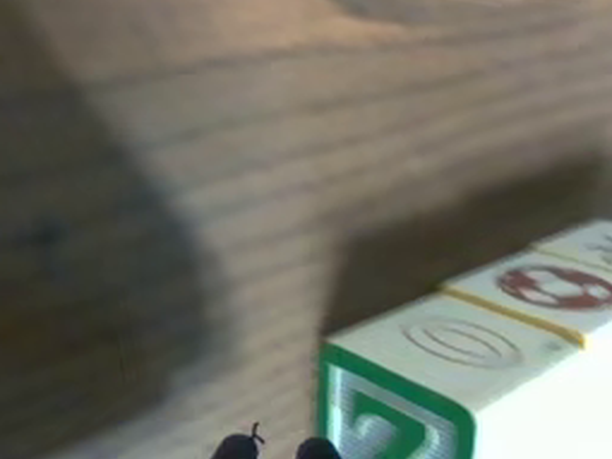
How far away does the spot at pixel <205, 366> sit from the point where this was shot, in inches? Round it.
4 inches.
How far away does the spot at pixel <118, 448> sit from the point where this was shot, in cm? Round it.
10 centimeters.
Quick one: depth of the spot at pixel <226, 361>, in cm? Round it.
11 centimeters.
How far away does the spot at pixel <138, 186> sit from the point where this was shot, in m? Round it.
0.09 meters.
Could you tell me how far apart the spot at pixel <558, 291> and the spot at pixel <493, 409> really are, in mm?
40 millimeters.
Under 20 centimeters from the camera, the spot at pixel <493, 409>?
Yes.
